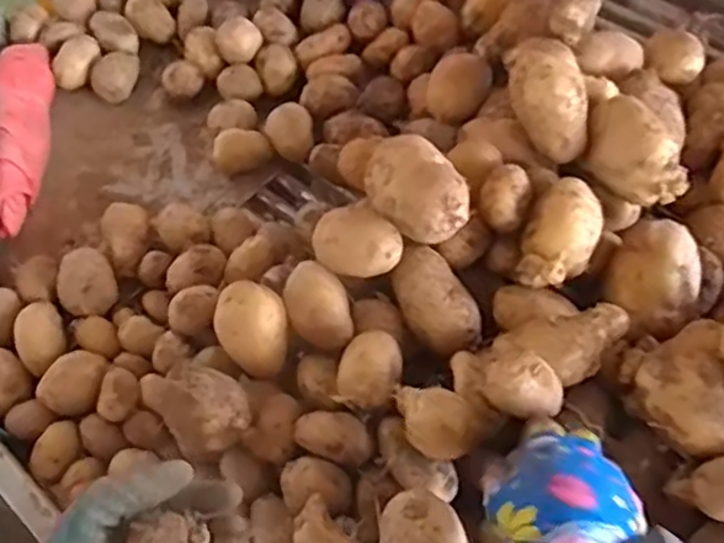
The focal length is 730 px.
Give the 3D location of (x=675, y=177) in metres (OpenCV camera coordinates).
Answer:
(0.265, -0.078, 0.688)

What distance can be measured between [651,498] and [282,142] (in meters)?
0.523

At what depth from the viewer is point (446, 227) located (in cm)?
65.3

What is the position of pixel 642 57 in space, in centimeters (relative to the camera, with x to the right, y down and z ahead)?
(28.3, -21.8, 82.9)

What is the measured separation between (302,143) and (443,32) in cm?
23.1

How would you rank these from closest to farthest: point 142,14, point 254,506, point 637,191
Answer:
point 254,506 < point 637,191 < point 142,14

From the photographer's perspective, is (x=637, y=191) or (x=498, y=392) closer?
(x=498, y=392)

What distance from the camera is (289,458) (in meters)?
0.611

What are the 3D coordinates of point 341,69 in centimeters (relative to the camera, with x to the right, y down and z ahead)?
(-2.9, -23.9, 90.1)

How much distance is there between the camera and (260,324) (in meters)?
0.645

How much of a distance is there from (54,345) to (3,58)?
15.89 inches

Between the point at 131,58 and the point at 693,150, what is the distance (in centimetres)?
66.1

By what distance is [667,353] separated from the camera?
0.594 meters

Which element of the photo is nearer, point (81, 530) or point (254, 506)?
point (81, 530)

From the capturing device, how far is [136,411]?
0.663 meters

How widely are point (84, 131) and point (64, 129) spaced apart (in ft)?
0.081

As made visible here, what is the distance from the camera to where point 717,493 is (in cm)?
52.4

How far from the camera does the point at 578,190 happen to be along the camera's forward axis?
0.680m

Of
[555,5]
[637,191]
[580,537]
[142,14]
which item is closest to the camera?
[580,537]

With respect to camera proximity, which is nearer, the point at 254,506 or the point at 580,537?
the point at 580,537

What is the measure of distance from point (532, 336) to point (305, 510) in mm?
231

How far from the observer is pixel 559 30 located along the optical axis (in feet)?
2.661

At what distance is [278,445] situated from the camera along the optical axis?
0.613 meters
